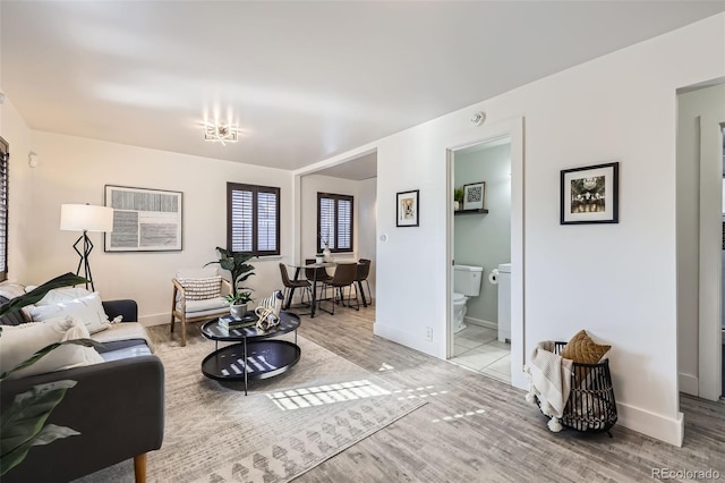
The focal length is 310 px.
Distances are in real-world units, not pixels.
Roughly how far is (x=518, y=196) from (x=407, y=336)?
187 centimetres

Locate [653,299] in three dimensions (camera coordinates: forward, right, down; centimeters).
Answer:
(190, 176, 35)

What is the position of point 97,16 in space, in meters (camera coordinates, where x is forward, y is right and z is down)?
(1.69, -1.42, -1.21)

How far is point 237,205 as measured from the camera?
5.07m

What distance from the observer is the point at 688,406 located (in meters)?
2.23

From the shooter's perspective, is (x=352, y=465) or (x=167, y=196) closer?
(x=352, y=465)

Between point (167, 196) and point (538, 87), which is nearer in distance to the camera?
point (538, 87)

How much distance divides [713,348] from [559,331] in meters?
1.13

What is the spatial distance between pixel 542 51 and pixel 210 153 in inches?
164

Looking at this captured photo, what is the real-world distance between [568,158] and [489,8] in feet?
3.88

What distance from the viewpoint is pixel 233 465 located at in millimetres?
1669

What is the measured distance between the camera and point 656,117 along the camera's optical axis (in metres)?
1.89

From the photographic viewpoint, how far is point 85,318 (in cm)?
249

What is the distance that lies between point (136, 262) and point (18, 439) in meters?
3.84

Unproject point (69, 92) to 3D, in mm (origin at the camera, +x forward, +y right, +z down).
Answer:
(2580, -2401, -1222)

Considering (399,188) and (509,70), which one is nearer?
(509,70)

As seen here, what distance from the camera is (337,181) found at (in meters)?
6.36

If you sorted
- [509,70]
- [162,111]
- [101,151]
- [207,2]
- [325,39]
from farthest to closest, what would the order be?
1. [101,151]
2. [162,111]
3. [509,70]
4. [325,39]
5. [207,2]

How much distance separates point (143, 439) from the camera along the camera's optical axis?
1.47 m

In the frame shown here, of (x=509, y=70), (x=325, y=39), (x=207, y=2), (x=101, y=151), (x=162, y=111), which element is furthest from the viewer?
(x=101, y=151)

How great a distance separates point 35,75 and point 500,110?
11.7 feet

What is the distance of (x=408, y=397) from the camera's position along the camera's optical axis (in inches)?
94.6

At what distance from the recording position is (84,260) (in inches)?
147
